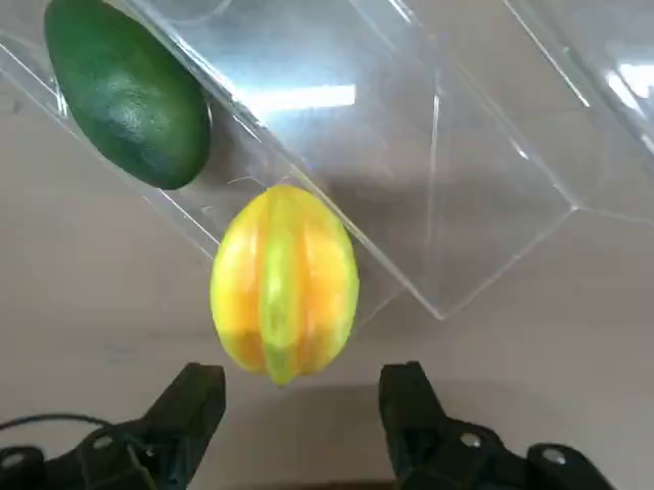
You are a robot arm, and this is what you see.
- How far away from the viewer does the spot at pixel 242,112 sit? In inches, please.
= 9.8
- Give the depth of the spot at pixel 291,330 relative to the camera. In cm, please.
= 18.6
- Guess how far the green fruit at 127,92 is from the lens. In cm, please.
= 16.8
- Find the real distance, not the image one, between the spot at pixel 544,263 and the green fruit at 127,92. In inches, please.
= 10.7
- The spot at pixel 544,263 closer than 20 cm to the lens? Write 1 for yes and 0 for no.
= 0
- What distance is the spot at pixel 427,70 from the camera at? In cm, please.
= 24.2
